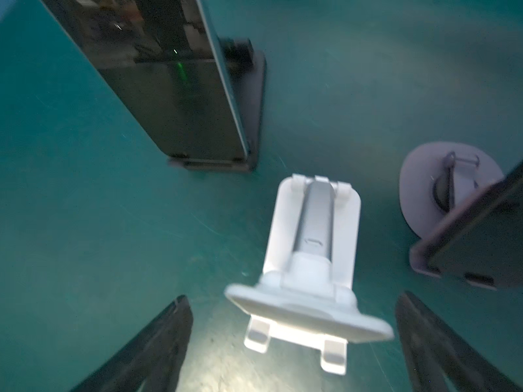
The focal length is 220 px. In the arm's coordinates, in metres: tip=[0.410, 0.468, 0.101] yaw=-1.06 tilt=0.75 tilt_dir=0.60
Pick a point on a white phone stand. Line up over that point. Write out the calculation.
White phone stand: pixel (310, 237)
Going straight down, the gripper lands at: (296, 279)
Gap right in the image ≈ 0.011 m
Gap up in the image ≈ 0.027 m
Image right, in the arm's axes = (cos(yaw), sin(yaw)) = (cos(-1.06), sin(-1.06)) = (0.489, -0.872)
Image up, in the arm's axes = (-sin(yaw), cos(yaw)) = (0.872, 0.489)
Move = gap right · image right + gap up · image up = 0.011 · (0.489, -0.872) + 0.027 · (0.872, 0.489) = (0.029, 0.004) m
Target = tip + move = (0.410, 0.468) + (0.029, 0.004) = (0.439, 0.472) m
Length of the move = √(0.029² + 0.004²) = 0.029 m
Lined up already (within 0.02 m)? 0.029 ≥ 0.02, so no
